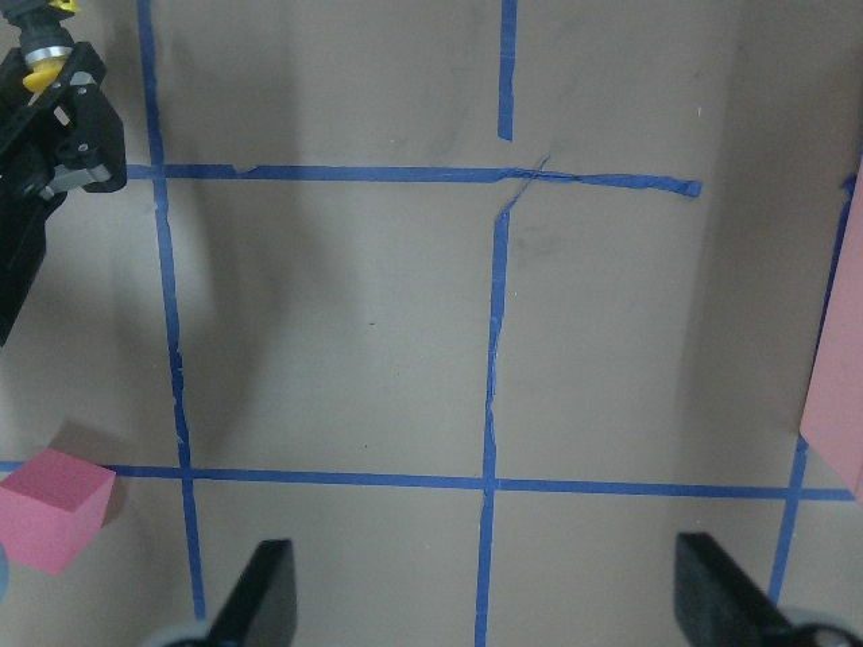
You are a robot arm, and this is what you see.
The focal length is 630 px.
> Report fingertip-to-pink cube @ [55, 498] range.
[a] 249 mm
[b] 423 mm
b
